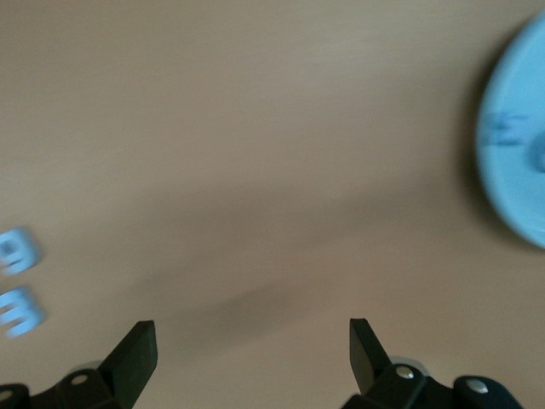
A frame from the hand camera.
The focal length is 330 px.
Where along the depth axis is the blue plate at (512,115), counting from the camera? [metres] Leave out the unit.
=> 0.245
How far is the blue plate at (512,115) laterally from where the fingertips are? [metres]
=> 0.191 right
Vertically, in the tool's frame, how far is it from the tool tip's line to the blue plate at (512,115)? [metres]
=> 0.117 up
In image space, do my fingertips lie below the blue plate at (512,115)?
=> yes
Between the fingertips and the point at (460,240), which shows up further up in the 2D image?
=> the point at (460,240)
